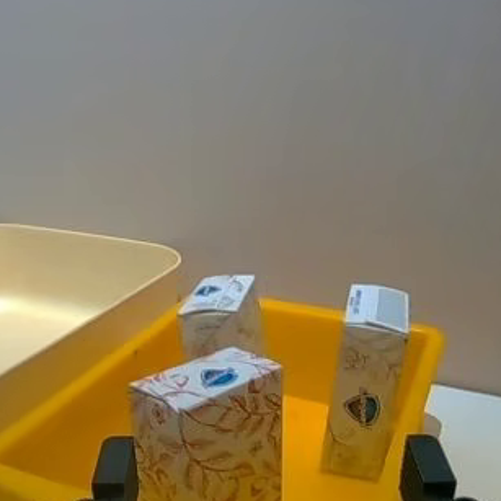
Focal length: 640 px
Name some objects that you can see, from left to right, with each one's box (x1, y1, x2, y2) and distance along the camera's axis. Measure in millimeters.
patterned cardboard box: [178, 276, 263, 359]; 351 mm
patterned cardboard box: [321, 286, 410, 480]; 357 mm

